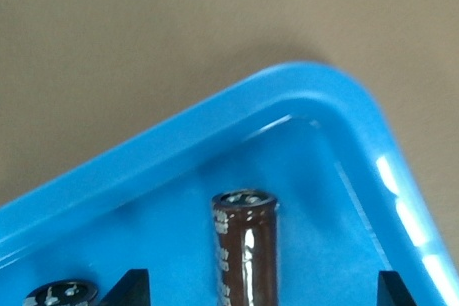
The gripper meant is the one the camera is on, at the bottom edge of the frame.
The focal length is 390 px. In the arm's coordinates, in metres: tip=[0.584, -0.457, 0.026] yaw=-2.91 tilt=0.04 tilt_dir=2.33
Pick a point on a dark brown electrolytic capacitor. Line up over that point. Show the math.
Dark brown electrolytic capacitor: at (246, 266)
Spot straight below the gripper: (264, 288)
Gap right in the image ≈ -0.008 m
Gap up in the image ≈ 0.011 m
Image right, in the arm's axes = (cos(yaw), sin(yaw)) = (cos(-2.91), sin(-2.91)) = (-0.973, -0.230)
Image up, in the arm's axes = (-sin(yaw), cos(yaw)) = (0.230, -0.973)
Move = gap right × image right + gap up × image up = -0.008 × (-0.973, -0.230) + 0.011 × (0.230, -0.973) = (0.010, -0.009) m
Target = tip + move = (0.584, -0.457) + (0.010, -0.009) = (0.594, -0.466) m
Distance to move = √(0.010² + (-0.009)²) = 0.013 m
Already lined up (within 0.02 m)? 0.013 < 0.02, so yes
